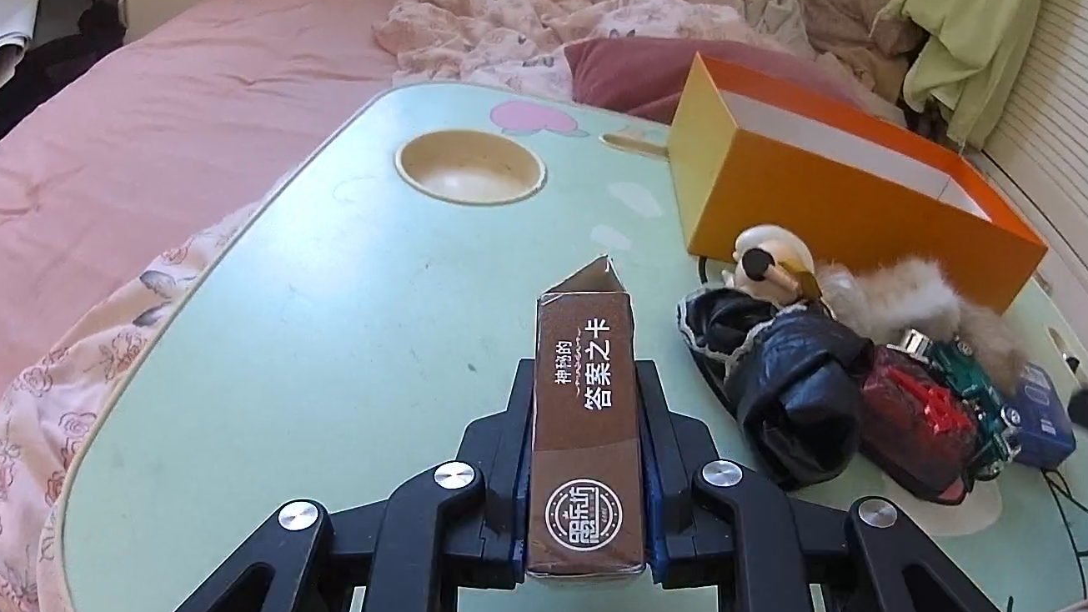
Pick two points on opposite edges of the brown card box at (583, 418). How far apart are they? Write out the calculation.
Physical span ≈ 1.9 cm
Opposite edges: (533, 418), (638, 418)
Apparent span = 638 − 533 = 105 px
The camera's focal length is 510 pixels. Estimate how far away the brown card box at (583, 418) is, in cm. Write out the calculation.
Distance from the camera = focal length × physical span ÷ apparent span = 510 × 1.9 ÷ 105 = 9.2 cm
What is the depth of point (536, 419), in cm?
8.8
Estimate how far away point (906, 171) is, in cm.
35.9
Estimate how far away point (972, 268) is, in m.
0.27
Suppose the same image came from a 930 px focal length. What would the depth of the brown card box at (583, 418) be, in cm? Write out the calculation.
Distance from the camera = focal length × physical span ÷ apparent span = 930 × 1.9 ÷ 105 = 16.8 cm
